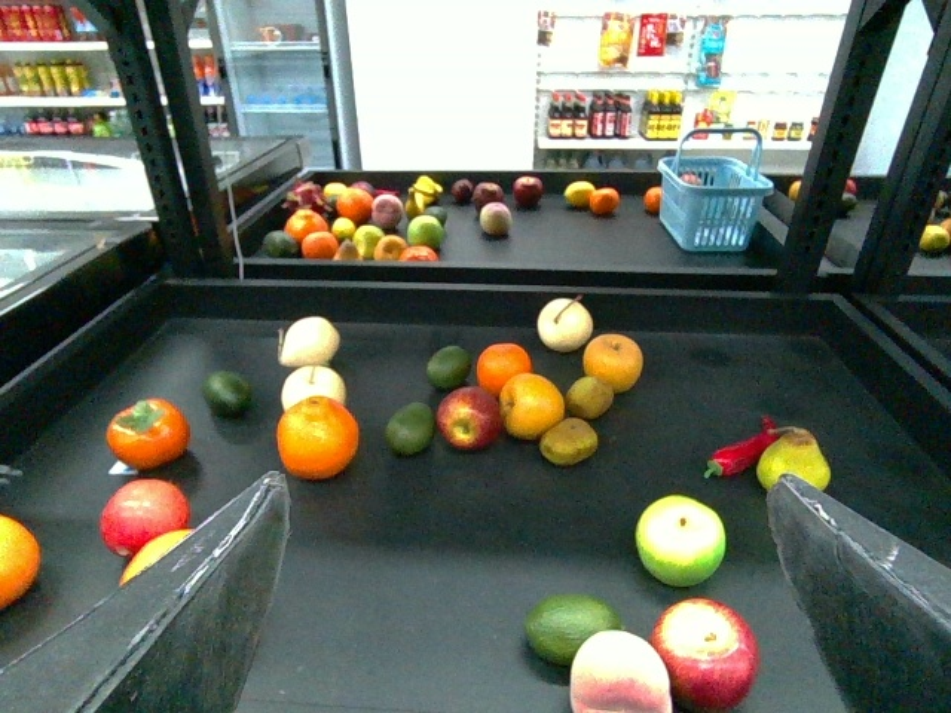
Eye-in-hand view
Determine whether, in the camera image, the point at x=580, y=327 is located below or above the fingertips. Above.
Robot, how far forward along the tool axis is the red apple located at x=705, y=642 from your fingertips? About 215 mm.
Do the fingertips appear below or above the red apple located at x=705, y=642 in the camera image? Above.
